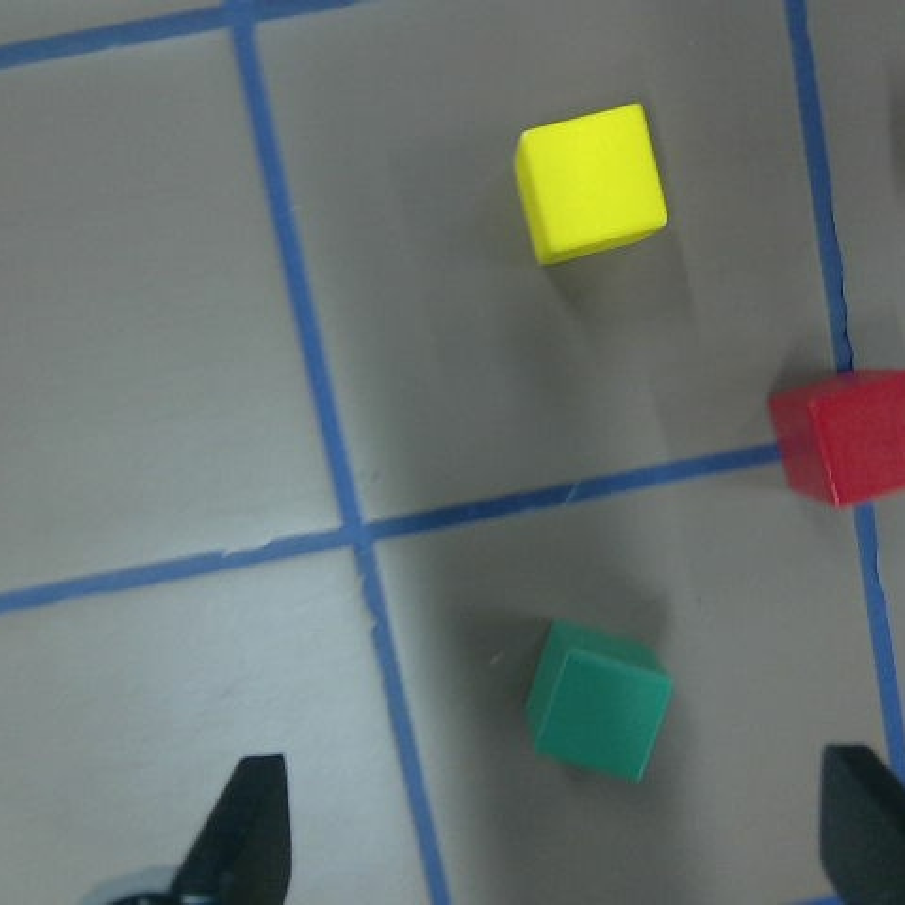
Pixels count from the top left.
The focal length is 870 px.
* **the red block located at [855, 432] left or right of hand:** Right
* **gripper advance to level with the red block located at [855, 432]:** 21.5 cm
* **tool-frame up/down offset to the red block located at [855, 432]:** Up 4.3 cm
